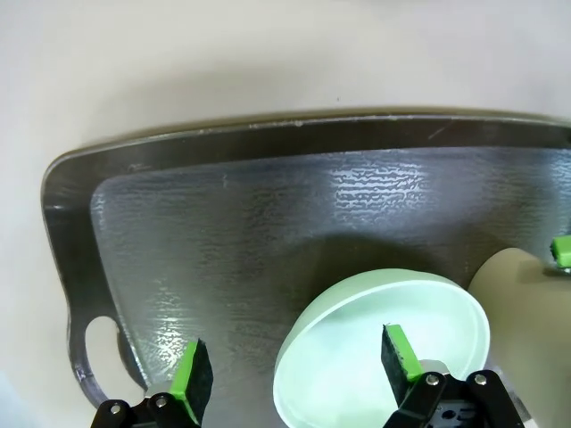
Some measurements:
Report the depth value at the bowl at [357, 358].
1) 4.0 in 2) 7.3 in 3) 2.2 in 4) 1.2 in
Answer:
2
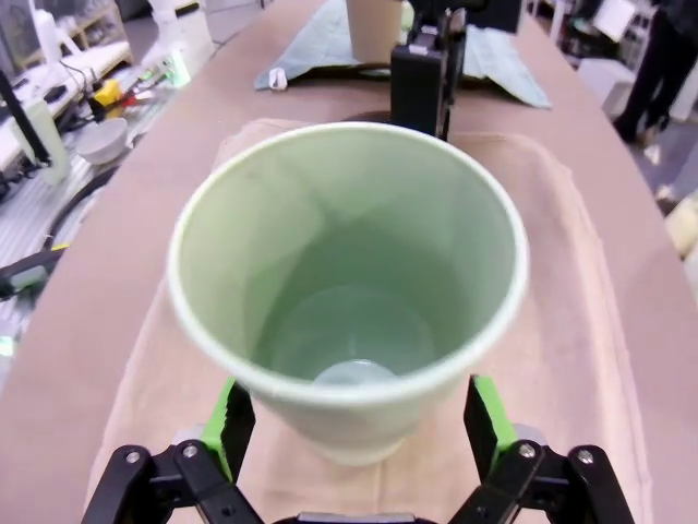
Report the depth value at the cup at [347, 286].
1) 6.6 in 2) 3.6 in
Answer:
1
